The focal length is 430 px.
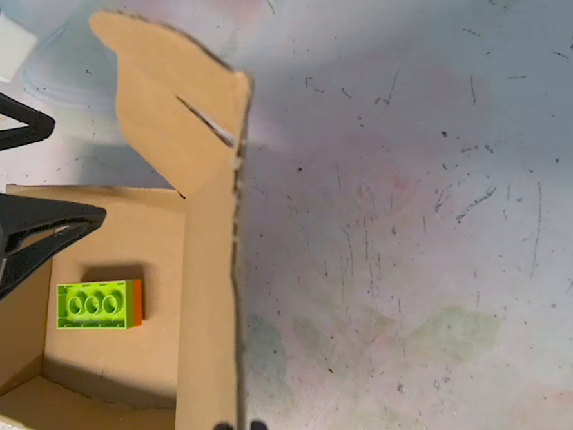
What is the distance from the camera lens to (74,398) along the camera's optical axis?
323 mm

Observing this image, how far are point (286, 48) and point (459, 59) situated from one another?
0.12m

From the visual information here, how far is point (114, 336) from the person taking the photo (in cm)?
32.8

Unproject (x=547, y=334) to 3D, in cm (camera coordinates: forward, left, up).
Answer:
(26.0, -14.0, -6.0)

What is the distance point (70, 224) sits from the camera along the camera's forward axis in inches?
9.47

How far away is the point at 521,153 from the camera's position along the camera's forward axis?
0.28m

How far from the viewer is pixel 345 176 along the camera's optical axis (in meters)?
0.30

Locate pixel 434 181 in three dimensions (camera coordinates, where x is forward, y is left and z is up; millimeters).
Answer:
(289, -91, 20)

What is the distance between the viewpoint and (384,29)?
0.32m

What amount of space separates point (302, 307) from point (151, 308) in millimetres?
115

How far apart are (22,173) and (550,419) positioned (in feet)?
1.44

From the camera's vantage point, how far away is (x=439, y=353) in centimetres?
27.2

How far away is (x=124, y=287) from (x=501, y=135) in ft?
0.87

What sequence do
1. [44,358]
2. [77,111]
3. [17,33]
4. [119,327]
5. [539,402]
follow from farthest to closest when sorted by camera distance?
[77,111] > [44,358] > [119,327] > [539,402] > [17,33]

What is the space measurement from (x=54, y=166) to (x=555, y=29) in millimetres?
397

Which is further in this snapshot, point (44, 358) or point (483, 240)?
point (44, 358)

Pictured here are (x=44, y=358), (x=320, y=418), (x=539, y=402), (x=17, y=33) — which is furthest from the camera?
(x=44, y=358)

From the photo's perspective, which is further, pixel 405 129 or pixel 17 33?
pixel 405 129

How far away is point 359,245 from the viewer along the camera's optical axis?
29.5cm

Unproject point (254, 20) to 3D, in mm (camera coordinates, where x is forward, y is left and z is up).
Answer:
(347, 27, 147)

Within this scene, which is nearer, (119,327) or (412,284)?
(412,284)

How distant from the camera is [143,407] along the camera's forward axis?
31.6 centimetres

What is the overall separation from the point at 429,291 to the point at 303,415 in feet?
0.35
